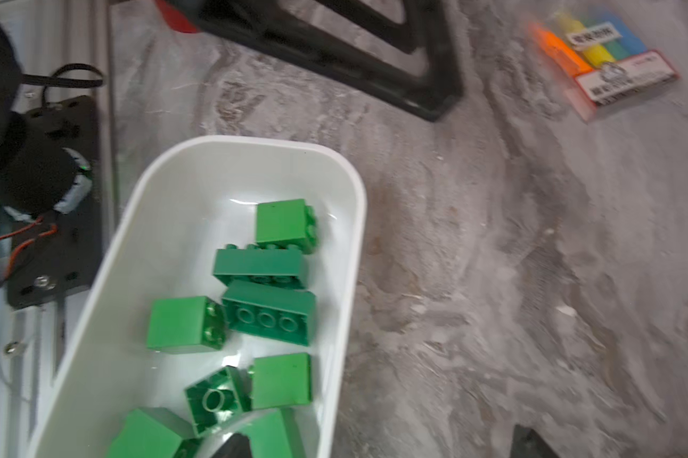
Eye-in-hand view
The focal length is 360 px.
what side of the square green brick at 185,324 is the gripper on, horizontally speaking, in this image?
Right.
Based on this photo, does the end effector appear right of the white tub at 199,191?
Yes.
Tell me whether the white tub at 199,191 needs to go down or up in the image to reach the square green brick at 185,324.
Down.
